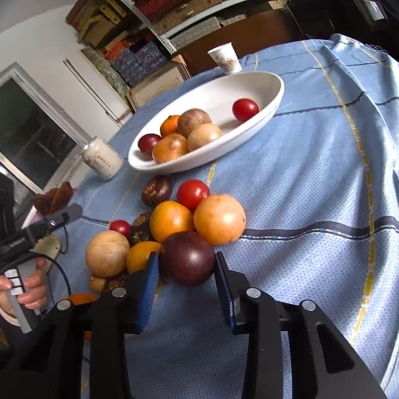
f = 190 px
Okay, how far behind the dark purple fruit seen at (188, 259) does the white bowl seen at (273, 101) sit?
5.9 cm

Okay, how far behind pixel (324, 126) does pixel (79, 180) sit?
107.2 cm

Okay, how far behind pixel (131, 315) does pixel (154, 108) sit?
53.4 cm

Okay, how far behind pixel (324, 287) does pixel (215, 240) sit?
4.8 cm

What is the distance between the camera and pixel (264, 175)?
16.7 cm

I'd like to know the distance between the white bowl seen at (273, 101) and the dark purple fruit seen at (188, 259).
16.8 cm

Checking: how far is pixel (154, 108) from pixel (131, 315)?
66.2 cm

In the actual world, pixel (79, 180) is how far from pixel (324, 287)?
152.4 cm

